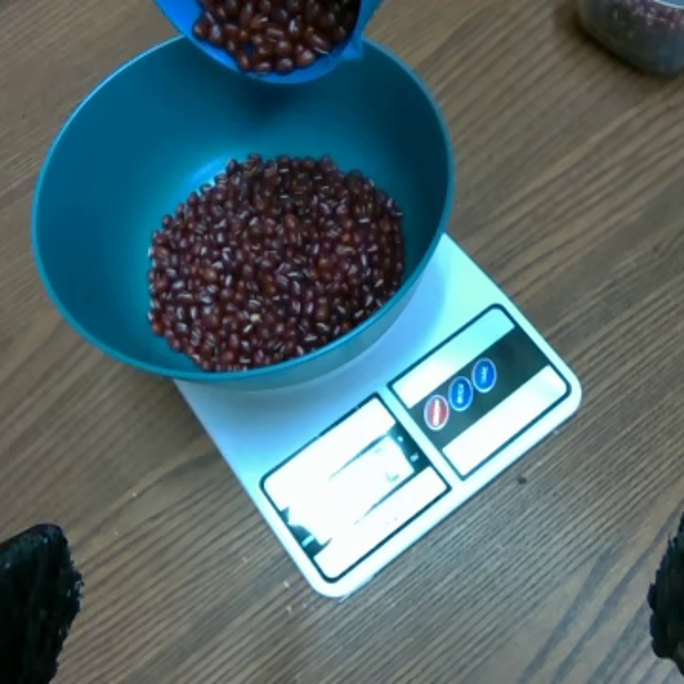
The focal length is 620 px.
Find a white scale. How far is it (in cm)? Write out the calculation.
Location: (360, 449)
Edges: (251, 496), (519, 312)
Span in the image = √((519 − 251)² + (496 − 312)²) = 325 px
Actual span ≈ 15.2 cm
Depth = focal length × actual span / span in the image = 620 × 15.2 / 325 = 29.0 cm
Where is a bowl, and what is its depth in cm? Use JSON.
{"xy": [177, 116], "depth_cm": 29.3}
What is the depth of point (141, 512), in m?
0.30
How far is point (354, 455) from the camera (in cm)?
28.1
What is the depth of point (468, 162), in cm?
35.7
